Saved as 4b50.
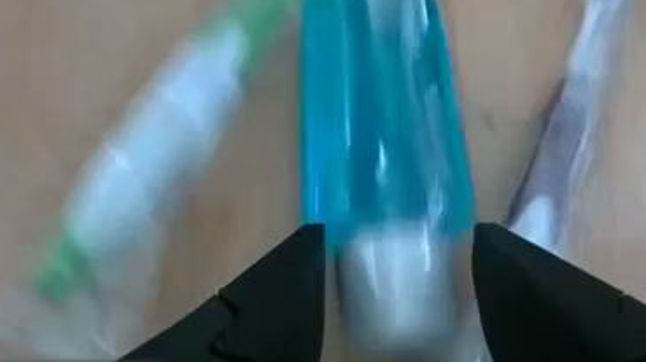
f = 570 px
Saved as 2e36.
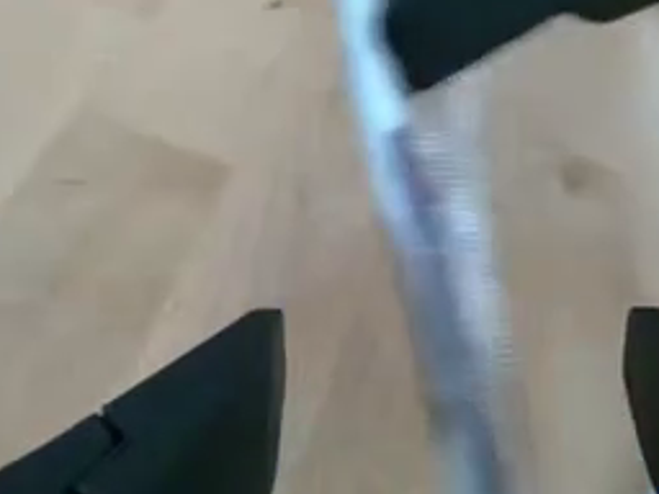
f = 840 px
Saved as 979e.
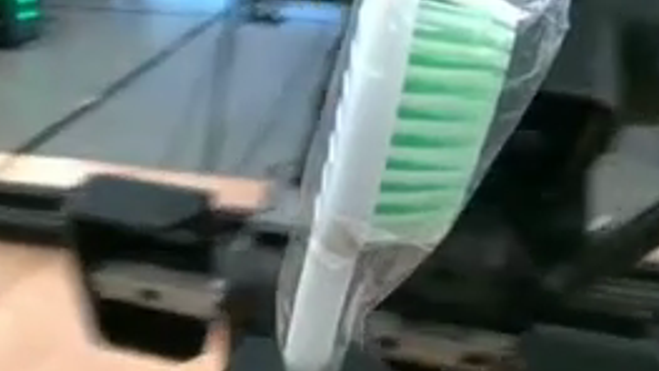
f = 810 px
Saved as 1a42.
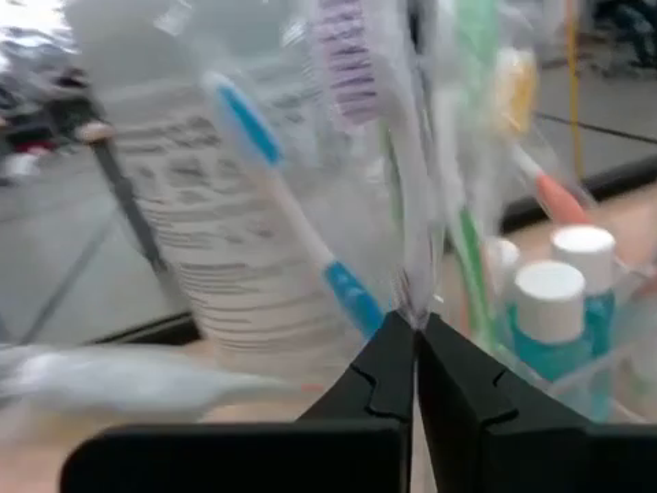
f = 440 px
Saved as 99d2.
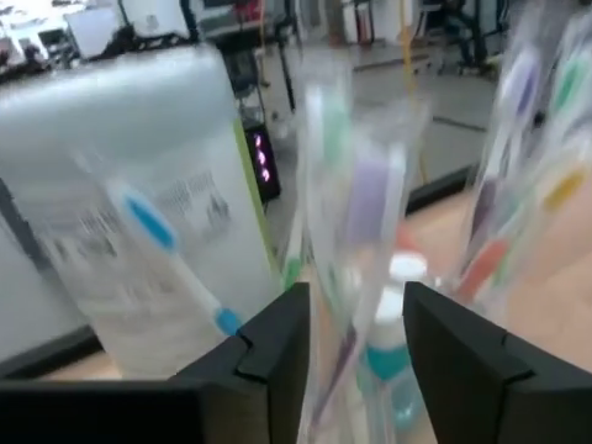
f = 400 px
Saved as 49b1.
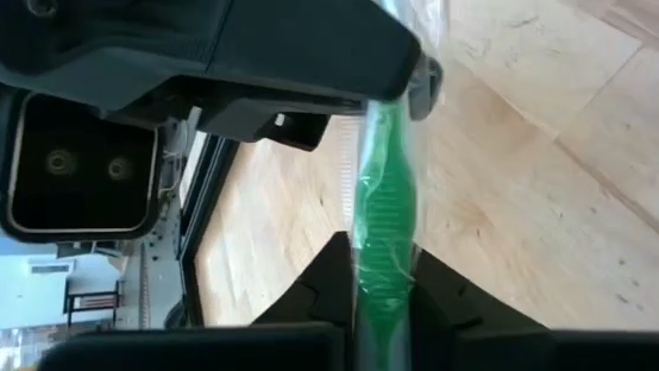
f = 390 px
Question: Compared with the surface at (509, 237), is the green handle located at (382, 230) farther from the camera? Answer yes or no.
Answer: no

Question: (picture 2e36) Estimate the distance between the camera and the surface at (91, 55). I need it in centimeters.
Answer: 26.5 centimeters

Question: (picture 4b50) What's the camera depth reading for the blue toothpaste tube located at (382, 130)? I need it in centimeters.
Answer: 11.5 centimeters

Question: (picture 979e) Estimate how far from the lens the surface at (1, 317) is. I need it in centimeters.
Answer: 50.1 centimeters

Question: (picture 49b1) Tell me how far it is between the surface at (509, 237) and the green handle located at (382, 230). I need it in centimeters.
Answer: 12.8 centimeters

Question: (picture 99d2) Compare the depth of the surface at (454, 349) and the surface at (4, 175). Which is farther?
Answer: the surface at (4, 175)

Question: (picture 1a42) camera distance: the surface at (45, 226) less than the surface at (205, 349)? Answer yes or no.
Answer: no

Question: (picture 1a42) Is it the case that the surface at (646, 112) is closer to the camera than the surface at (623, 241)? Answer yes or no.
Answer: no

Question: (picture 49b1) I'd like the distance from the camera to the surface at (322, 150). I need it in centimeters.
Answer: 32.2 centimeters

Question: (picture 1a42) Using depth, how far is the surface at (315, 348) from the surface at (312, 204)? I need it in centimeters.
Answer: 6.3 centimeters

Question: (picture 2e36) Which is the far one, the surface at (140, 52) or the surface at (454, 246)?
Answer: the surface at (140, 52)

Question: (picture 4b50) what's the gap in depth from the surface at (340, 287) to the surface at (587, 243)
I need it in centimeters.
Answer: 2.7 centimeters

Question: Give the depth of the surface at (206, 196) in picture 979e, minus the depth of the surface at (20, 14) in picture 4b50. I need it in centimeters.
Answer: 5.6 centimeters

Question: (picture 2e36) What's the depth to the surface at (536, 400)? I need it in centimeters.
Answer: 23.3 centimeters

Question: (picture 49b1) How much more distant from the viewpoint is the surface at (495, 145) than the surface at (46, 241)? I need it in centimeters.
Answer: 6.9 centimeters

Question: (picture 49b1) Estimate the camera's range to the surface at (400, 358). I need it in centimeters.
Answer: 7.4 centimeters

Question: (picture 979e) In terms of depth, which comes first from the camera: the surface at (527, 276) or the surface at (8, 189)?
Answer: the surface at (527, 276)

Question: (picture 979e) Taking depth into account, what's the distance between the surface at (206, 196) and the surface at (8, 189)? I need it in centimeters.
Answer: 51.8 centimeters

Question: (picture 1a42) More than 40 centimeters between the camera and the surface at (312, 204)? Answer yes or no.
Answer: no

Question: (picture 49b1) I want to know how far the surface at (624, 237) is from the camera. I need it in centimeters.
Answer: 14.0 centimeters

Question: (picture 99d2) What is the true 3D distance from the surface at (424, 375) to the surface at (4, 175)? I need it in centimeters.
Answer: 16.4 centimeters

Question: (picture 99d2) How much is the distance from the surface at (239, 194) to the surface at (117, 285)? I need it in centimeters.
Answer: 6.5 centimeters

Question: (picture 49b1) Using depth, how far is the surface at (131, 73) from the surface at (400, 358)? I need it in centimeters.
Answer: 8.2 centimeters

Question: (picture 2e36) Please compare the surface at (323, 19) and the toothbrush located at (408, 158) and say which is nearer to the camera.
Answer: the toothbrush located at (408, 158)

